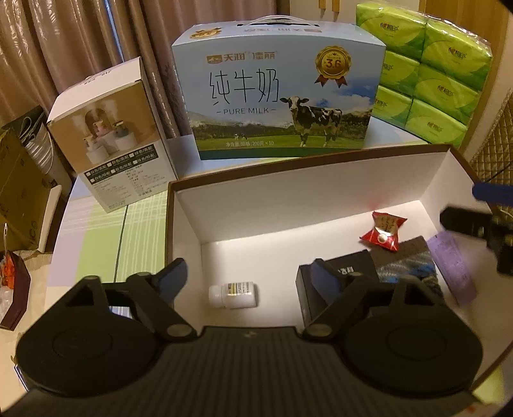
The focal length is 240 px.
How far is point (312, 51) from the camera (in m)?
0.24
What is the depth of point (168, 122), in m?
1.25
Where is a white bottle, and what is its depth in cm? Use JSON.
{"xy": [236, 294], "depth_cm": 23.1}
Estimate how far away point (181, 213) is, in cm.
22.5
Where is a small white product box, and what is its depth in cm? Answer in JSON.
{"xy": [104, 123], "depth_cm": 23.4}
